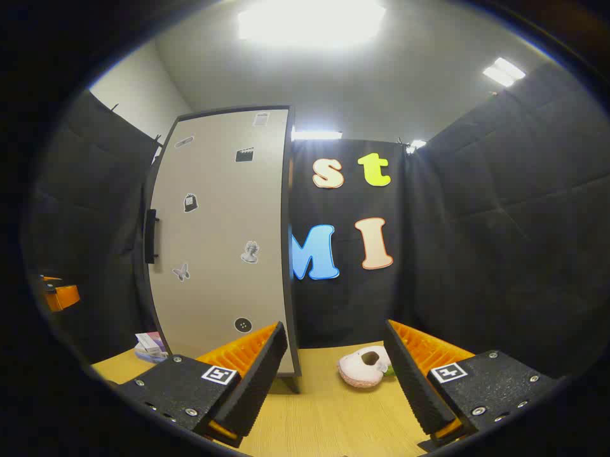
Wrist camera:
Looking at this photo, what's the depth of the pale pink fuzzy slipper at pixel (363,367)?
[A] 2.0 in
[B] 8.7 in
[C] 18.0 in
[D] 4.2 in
[C]
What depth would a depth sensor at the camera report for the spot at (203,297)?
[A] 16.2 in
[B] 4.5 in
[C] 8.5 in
[A]
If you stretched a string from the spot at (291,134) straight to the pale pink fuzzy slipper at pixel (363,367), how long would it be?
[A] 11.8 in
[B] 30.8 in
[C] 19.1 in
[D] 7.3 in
[B]
